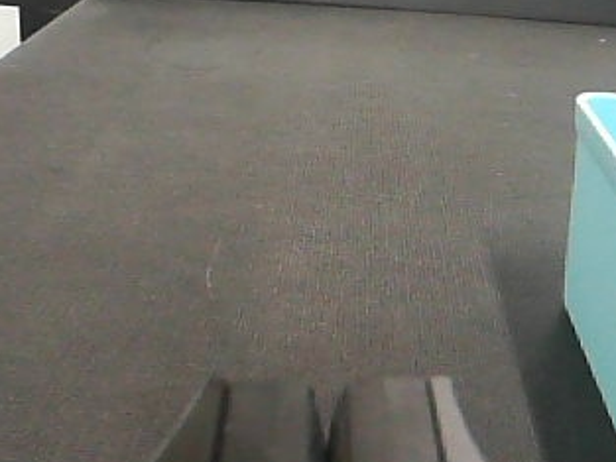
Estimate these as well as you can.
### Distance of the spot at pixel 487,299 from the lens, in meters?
about 0.467 meters

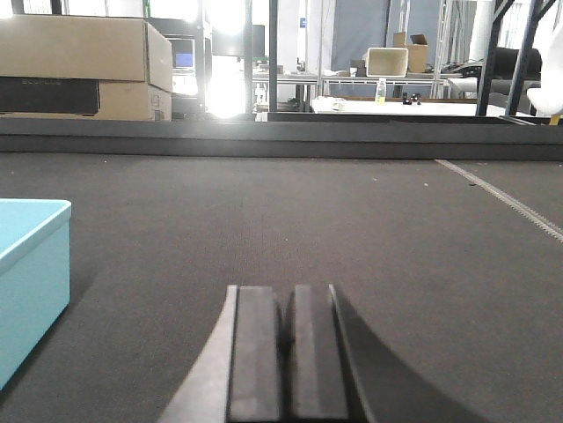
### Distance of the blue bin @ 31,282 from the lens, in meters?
about 0.333 meters

